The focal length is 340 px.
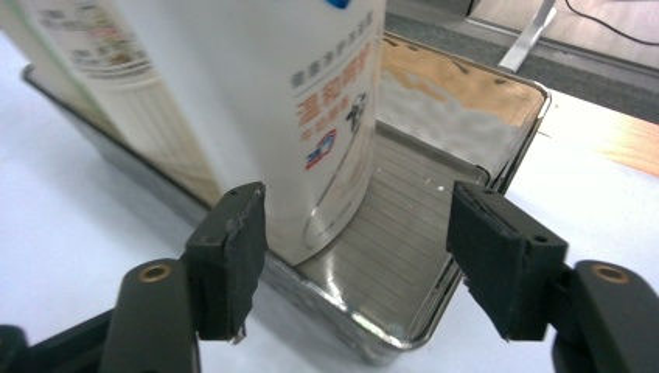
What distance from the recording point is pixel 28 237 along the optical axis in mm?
224

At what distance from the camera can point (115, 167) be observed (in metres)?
0.253

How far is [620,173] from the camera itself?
23.1cm

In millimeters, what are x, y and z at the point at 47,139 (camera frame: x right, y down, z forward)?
(-229, -38, 273)

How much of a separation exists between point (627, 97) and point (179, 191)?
1.488 meters

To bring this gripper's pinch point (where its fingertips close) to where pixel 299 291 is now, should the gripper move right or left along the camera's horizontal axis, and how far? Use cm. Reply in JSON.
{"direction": "left", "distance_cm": 2.2}

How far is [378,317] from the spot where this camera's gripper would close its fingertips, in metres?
0.101

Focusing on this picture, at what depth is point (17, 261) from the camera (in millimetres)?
214

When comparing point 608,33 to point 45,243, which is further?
point 608,33

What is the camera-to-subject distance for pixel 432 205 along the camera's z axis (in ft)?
0.734

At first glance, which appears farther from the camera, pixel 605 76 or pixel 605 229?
pixel 605 76

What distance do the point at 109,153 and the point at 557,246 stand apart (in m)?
0.233

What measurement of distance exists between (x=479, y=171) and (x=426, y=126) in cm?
4.8

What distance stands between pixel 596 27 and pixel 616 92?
0.385m

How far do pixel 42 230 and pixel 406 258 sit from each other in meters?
0.241

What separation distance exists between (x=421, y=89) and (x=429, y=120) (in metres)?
0.025

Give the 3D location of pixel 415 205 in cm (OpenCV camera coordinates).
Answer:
(5.8, 1.3, 22.4)

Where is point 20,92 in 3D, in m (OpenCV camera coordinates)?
(-0.281, -0.085, 0.306)

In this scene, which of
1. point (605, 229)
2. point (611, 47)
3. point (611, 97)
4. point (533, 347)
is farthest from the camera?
point (611, 47)

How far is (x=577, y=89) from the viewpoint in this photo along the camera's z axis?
1162mm

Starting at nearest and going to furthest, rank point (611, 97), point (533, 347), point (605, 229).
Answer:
1. point (533, 347)
2. point (605, 229)
3. point (611, 97)

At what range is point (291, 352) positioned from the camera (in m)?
0.179

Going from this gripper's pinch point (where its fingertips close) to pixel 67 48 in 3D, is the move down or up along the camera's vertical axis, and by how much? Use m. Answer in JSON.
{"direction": "up", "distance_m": 0.052}

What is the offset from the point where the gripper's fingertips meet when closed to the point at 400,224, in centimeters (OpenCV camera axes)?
(3.7, 1.8, 10.5)

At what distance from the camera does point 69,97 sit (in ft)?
0.586

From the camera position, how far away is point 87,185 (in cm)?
24.5

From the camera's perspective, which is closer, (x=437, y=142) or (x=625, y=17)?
(x=437, y=142)
